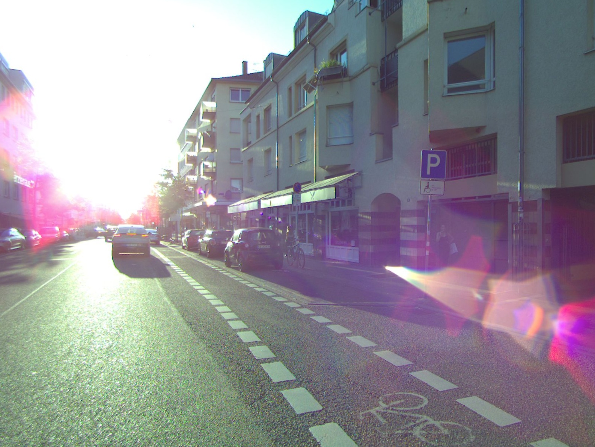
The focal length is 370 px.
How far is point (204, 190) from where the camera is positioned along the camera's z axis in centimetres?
4510

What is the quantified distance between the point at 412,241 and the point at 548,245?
4128mm

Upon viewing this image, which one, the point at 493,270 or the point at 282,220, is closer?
the point at 493,270

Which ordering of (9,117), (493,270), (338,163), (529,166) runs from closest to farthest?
(529,166) < (493,270) < (338,163) < (9,117)

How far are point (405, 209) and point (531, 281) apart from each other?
4.62 meters

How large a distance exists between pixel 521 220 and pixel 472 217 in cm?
302

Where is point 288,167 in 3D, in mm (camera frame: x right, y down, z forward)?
(-523, -3097, 21230)

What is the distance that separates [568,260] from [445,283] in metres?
3.22

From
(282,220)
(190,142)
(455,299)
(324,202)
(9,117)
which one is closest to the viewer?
(455,299)

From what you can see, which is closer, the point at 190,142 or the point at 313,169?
the point at 313,169

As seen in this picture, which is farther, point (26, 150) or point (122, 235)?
point (26, 150)

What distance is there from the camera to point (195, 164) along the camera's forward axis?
49656 mm

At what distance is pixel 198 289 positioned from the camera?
9.05m

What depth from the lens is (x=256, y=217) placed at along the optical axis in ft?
87.3

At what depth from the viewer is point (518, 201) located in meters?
8.63

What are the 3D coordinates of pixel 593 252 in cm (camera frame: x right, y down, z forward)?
(796, 76, 991)

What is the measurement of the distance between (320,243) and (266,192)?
5.83m

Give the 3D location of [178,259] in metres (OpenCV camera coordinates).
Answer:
(-5.32, 1.55, 16.50)

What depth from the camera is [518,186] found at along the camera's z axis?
8.64m

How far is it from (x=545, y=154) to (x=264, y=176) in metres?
18.5

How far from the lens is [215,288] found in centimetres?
923

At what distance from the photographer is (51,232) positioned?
1482 inches

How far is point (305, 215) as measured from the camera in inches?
781
